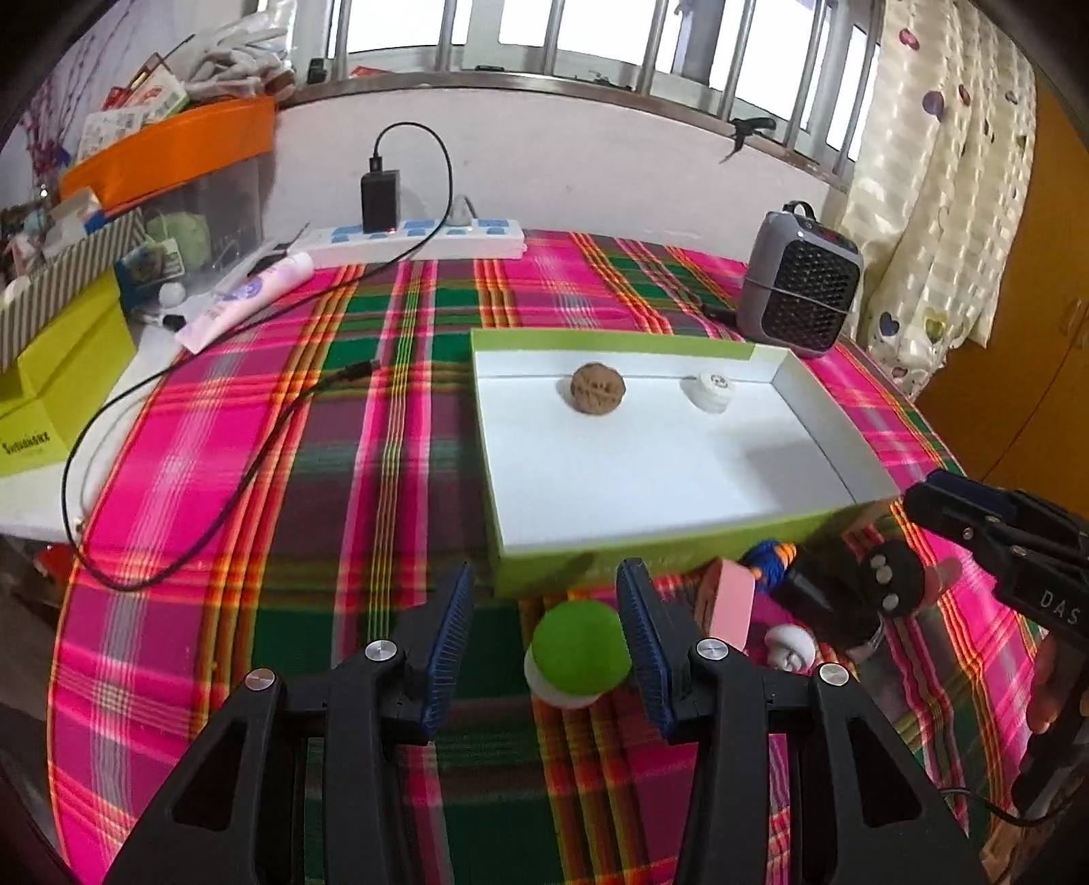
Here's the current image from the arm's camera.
Looking at the walnut and the green-rimmed white box at pixel <663, 480>, the one that is larger in real life is the green-rimmed white box.
Taking the white power strip as reference, the green-rimmed white box at pixel <663, 480> appears on the right side in the photo.
Pushing the walnut to the white power strip moves it, in depth from the camera, farther
The horizontal direction the black charger must move in the image to reach the green-rimmed white box at pixel <663, 480> is right.
The way the black charger must go, vertically in the frame, to land at the green-rimmed white box at pixel <663, 480> is down.
In image terms, the vertical direction the walnut must move to reach the white power strip is up.
Which way the black charger moves to reach the walnut, left or right in the image: right.
Pushing the black charger to the green-rimmed white box at pixel <663, 480> moves it, in depth from the camera, closer
